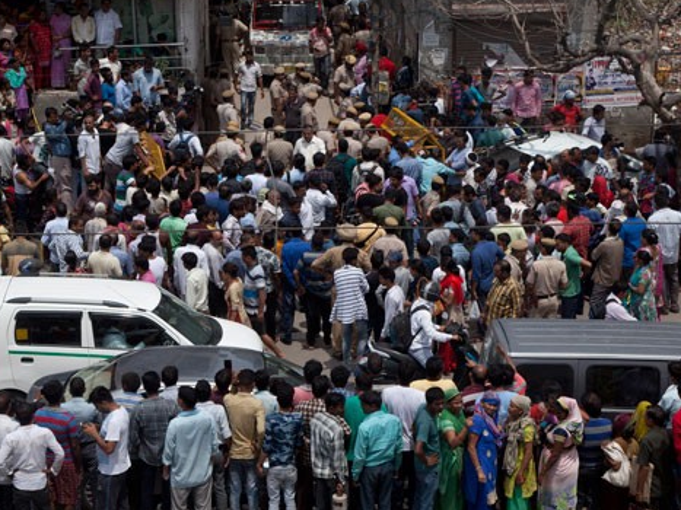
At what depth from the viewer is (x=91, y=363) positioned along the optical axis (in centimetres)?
1322

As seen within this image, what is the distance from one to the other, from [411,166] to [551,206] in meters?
2.60

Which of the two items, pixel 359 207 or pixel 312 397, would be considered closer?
pixel 312 397

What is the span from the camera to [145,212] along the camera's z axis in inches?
650

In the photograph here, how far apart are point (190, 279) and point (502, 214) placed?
3950 millimetres

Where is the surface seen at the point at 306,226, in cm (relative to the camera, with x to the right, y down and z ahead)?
(-42, -35, 1654)

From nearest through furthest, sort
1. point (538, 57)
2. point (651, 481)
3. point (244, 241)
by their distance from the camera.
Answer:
point (651, 481), point (244, 241), point (538, 57)

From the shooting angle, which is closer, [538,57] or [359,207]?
[359,207]

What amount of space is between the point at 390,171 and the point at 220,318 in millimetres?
3556

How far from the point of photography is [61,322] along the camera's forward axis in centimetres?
1320

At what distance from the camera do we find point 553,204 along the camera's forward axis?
16.3 m

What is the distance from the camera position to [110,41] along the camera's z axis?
23992 millimetres

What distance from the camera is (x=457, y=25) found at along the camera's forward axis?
25.3 metres

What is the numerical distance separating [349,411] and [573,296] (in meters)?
5.49

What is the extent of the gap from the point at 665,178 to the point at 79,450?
11.6 metres

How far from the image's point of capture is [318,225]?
1685 centimetres

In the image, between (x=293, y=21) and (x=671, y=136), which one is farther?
(x=293, y=21)

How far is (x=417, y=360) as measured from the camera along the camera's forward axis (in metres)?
13.9

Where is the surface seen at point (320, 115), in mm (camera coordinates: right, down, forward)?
(-408, -2782, 26534)

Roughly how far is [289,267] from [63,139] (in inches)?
204

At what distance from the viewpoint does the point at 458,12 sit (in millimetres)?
25069

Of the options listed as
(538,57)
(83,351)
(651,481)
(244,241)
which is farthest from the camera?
(538,57)

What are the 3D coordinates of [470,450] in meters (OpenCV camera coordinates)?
(1.06, 1.60, 10.87)
